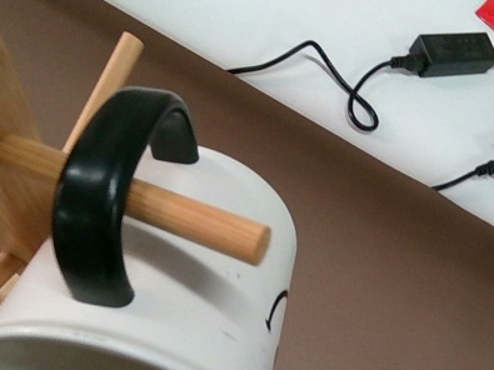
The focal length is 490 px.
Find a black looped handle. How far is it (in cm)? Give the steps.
Pixel: (138, 119)
Edge pixels: (70, 291), (164, 91)
Size in pixels = √((164 - 70)² + (291 - 91)²) = 221 px
True size ≈ 5.2 cm
Depth = focal length · true size / size in pixels = 490 · 5.2 / 221 = 11.5 cm
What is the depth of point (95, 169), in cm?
10.0
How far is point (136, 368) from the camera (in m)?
0.19
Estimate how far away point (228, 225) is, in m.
0.10
